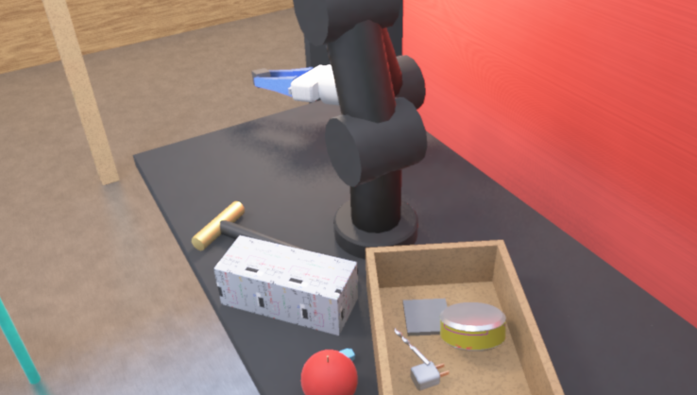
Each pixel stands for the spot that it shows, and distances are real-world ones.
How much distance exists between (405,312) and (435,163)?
410 millimetres

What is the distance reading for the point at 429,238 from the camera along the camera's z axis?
1.041 meters

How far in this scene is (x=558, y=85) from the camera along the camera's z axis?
1.104 meters

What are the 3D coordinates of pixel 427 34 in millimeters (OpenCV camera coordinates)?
(175, -361, 1401)

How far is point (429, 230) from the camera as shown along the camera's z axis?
1.059m

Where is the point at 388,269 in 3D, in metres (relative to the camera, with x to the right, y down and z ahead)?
(0.059, 0.106, 0.925)

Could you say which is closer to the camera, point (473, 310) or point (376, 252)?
point (473, 310)

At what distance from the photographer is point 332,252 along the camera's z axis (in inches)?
40.13

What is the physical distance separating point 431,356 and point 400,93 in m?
0.497

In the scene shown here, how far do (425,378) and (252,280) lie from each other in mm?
270

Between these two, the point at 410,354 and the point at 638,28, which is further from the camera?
the point at 638,28

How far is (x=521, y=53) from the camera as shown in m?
1.159

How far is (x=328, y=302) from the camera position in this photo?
2.771 feet

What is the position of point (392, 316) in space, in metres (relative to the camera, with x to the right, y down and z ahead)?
(0.063, 0.170, 0.900)

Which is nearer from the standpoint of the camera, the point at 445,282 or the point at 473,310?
the point at 473,310

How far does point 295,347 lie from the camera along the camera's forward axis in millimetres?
863

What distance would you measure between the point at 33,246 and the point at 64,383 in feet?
2.097

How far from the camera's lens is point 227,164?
1.241m

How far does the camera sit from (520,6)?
3.686ft

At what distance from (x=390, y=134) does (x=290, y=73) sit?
45.0 cm

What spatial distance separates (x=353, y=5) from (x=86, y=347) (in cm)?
132.8
